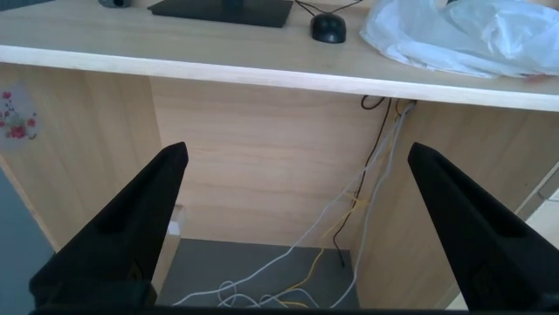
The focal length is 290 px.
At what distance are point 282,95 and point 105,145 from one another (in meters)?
0.45

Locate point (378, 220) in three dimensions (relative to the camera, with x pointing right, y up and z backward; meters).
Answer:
(0.323, -0.178, -0.896)

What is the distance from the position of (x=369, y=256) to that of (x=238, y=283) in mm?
470

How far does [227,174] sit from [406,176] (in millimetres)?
541

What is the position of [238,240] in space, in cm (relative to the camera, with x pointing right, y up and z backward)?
(-15.0, -30.3, -114.4)

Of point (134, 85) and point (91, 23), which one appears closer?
point (91, 23)

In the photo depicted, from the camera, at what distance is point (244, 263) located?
1.07 metres

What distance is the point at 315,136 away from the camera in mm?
848

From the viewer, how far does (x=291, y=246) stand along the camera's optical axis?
113.7 centimetres

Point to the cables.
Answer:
(355, 199)

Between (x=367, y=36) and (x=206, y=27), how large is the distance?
0.23m

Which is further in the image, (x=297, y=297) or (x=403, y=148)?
(x=297, y=297)

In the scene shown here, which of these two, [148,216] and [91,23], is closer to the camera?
[148,216]

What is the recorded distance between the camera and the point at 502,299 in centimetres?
7.5

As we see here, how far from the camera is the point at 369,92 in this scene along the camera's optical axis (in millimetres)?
325

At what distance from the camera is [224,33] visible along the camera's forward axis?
0.39 m

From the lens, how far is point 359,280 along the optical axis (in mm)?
1023

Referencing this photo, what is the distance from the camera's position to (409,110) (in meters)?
0.75
